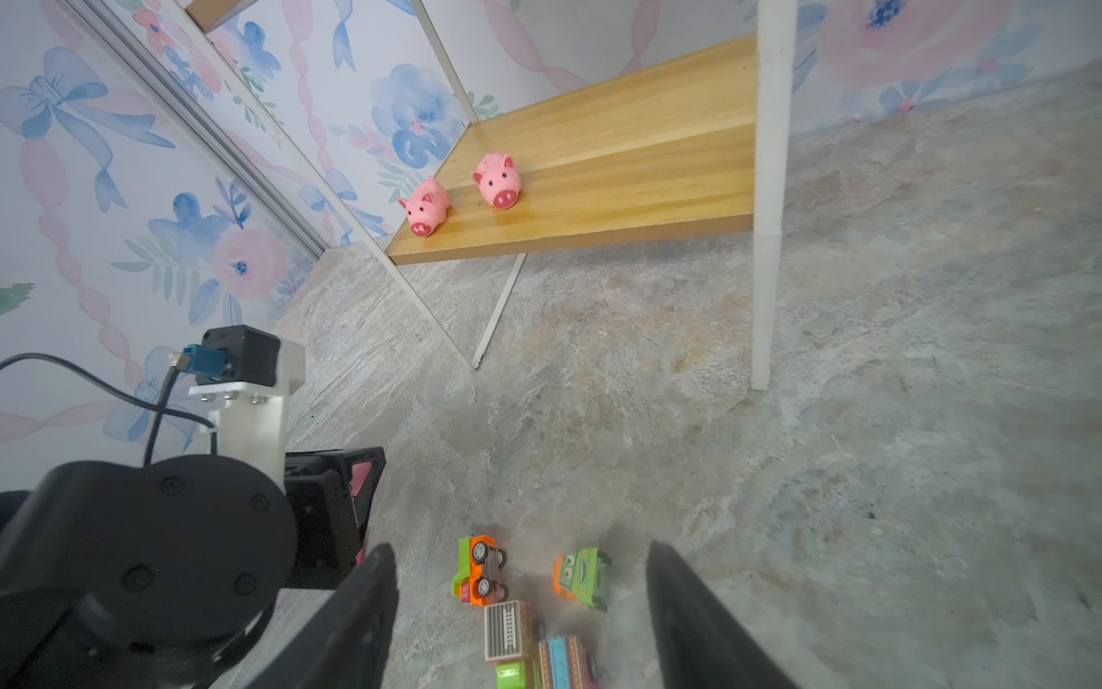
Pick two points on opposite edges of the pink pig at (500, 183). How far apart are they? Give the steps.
Physical size ~ 4.3 cm
Opposite edges: (485, 155), (513, 205)
Apparent size = sqrt((513 - 485)**2 + (205 - 155)**2) = 57 px
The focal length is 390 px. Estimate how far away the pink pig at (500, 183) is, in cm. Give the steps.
Depth = focal length * physical size / apparent size = 390 * 4.3 / 57 = 29.4 cm
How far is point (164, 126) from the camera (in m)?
0.650
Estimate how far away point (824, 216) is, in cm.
36.7
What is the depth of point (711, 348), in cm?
33.9
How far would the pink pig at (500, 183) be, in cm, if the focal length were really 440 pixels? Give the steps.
Depth = focal length * physical size / apparent size = 440 * 4.3 / 57 = 33.2 cm
